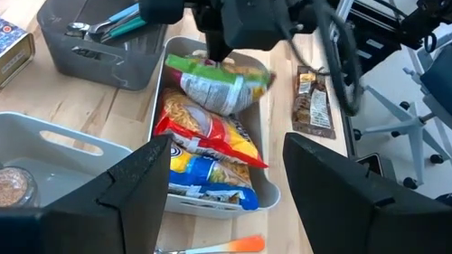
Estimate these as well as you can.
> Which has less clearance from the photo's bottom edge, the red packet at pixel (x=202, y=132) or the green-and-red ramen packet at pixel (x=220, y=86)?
the red packet
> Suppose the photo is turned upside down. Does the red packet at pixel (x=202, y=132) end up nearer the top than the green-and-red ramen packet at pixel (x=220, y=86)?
yes
